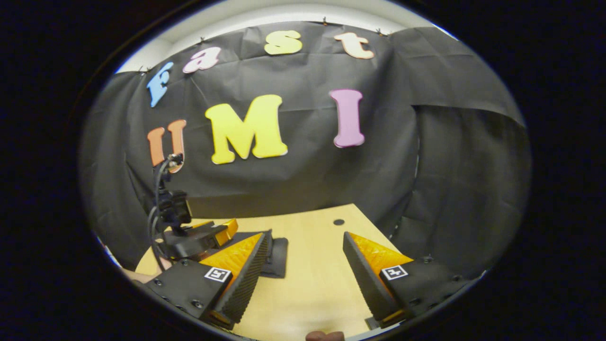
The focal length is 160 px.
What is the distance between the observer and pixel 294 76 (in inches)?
21.56

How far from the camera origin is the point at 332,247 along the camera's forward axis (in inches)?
19.33

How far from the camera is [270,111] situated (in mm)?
570

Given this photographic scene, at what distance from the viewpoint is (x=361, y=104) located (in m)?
0.60

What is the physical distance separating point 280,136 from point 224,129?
25.5 centimetres

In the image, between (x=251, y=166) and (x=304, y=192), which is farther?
(x=304, y=192)

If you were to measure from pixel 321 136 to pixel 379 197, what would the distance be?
19.84 inches

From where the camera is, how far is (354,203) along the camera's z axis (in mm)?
810

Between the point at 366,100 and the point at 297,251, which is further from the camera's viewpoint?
the point at 366,100

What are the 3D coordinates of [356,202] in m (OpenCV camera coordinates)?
(0.294, 0.178, 0.806)

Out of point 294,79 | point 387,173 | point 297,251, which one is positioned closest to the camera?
point 297,251

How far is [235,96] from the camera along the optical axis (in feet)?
1.75

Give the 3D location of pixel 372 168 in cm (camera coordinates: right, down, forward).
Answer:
(35.5, -3.4, 73.9)

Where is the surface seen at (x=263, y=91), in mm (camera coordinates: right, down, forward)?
(-178, -410, 546)

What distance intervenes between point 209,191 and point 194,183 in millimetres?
97

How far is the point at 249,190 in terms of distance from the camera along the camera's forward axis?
658 millimetres

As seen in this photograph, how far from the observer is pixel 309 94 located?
574 mm

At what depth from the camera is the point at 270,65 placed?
0.52 meters

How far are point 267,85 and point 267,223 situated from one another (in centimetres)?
73.0

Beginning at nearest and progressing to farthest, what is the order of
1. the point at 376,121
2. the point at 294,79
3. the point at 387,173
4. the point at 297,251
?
the point at 297,251 < the point at 294,79 < the point at 376,121 < the point at 387,173

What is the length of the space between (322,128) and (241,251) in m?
0.60

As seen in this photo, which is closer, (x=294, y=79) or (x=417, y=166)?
(x=294, y=79)

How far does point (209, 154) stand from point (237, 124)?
202 millimetres
